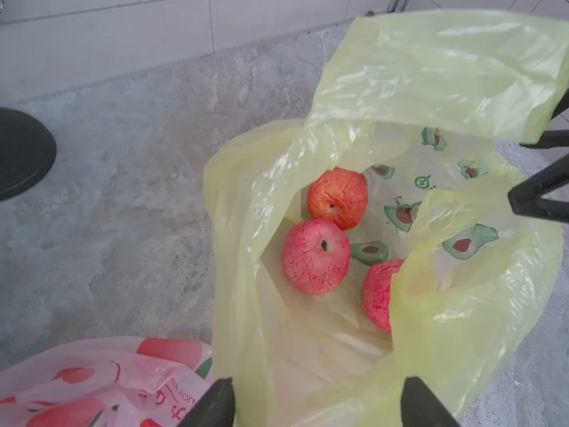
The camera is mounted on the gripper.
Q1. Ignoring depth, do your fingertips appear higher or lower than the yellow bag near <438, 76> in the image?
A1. lower

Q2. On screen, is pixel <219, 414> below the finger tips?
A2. yes

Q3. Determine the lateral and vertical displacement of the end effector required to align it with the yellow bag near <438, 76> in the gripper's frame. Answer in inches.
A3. 1.9 in right, 3.1 in up

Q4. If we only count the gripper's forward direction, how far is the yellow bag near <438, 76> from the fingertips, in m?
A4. 0.073 m

